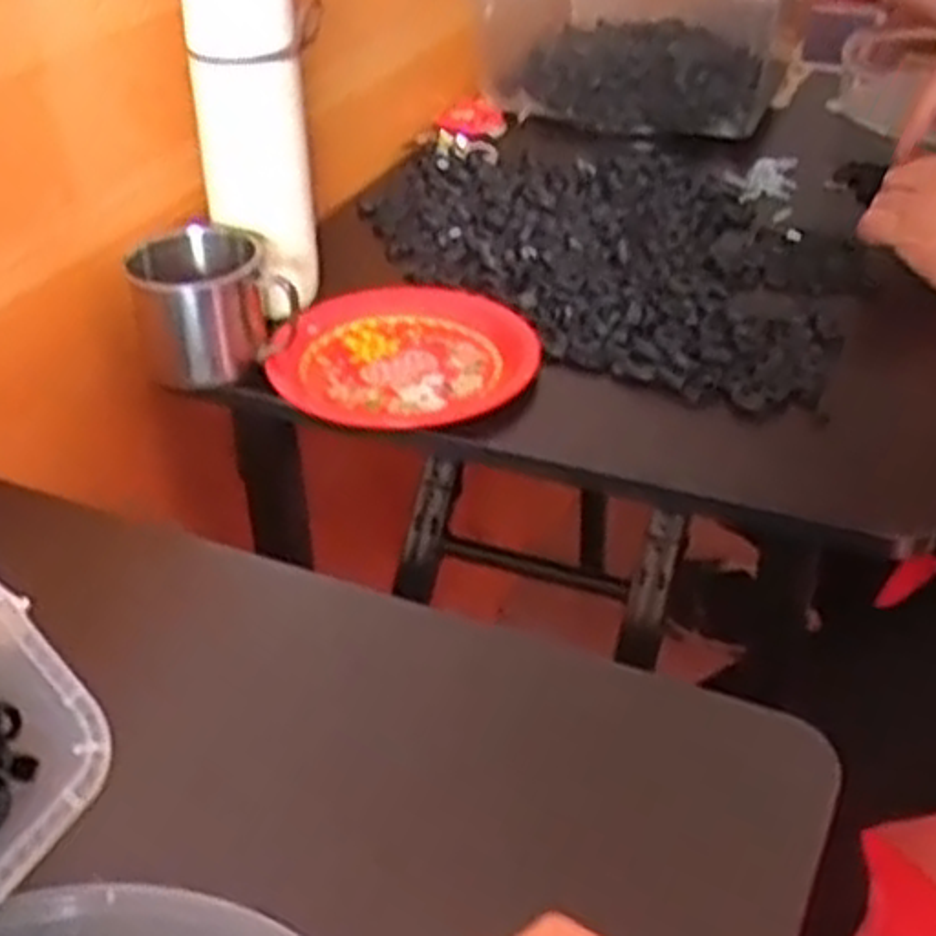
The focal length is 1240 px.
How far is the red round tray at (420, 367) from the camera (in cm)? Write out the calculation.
Edge pixels: (266, 359), (542, 357)
Physical size: about 17.7 cm
Size in pixels = sqrt((542 - 266)^2 + (359 - 357)^2) = 276 px
Distance from the camera = focal length * physical size / size in pixels = 1240 * 17.7 / 276 = 79.5 cm
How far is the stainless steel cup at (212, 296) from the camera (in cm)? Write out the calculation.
Edge pixels: (133, 306), (300, 306)
Physical size: about 10.4 cm
Size in pixels = 300 - 133 = 167 px
Distance from the camera = focal length * physical size / size in pixels = 1240 * 10.4 / 167 = 77.2 cm
